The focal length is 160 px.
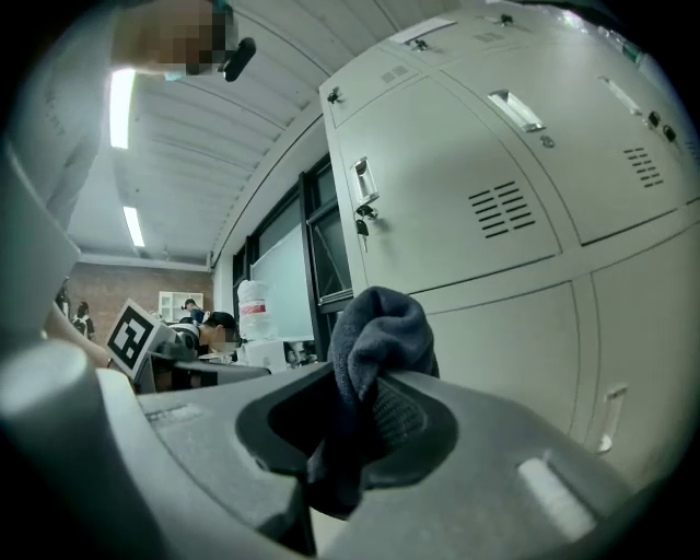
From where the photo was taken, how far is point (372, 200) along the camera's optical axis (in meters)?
0.269

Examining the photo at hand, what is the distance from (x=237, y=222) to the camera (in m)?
2.258

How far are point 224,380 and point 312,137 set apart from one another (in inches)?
75.11

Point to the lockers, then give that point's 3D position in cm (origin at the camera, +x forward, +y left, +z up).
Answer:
[493, 208], at (15.7, -17.6, 8.9)

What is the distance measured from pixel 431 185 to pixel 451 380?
26.8 cm

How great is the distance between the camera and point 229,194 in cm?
196.7

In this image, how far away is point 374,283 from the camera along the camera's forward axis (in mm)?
257

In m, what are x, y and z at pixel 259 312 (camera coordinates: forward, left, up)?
(1.139, 0.684, -0.238)

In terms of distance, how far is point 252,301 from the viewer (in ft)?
3.698

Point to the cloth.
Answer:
(376, 339)

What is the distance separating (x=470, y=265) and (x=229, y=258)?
4.057 metres

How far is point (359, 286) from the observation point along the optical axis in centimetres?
27.4

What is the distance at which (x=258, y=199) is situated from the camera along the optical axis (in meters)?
1.932

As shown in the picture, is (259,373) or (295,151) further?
(295,151)

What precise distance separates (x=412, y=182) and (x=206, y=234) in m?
3.909

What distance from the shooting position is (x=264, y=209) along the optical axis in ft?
7.012

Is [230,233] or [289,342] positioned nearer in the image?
[289,342]

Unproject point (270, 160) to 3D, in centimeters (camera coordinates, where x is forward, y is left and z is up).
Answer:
(156.8, 93.5, 140.5)

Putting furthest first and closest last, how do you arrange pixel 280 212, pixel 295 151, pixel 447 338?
pixel 280 212 → pixel 295 151 → pixel 447 338
